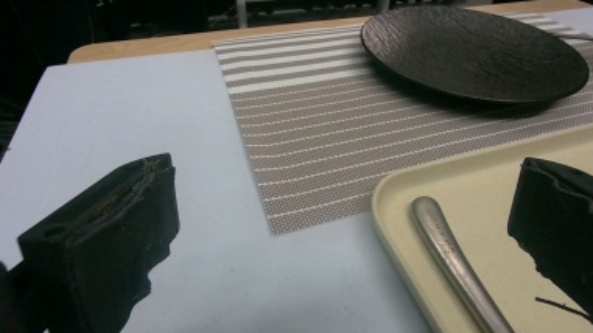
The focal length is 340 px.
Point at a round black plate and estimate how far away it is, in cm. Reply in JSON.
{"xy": [470, 49], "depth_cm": 35.3}
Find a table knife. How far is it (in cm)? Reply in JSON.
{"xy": [455, 266], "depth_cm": 16.8}
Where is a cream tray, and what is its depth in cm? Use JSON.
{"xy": [466, 179], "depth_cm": 21.7}
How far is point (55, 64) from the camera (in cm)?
110.7
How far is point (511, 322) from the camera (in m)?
0.152
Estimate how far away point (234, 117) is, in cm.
26.5
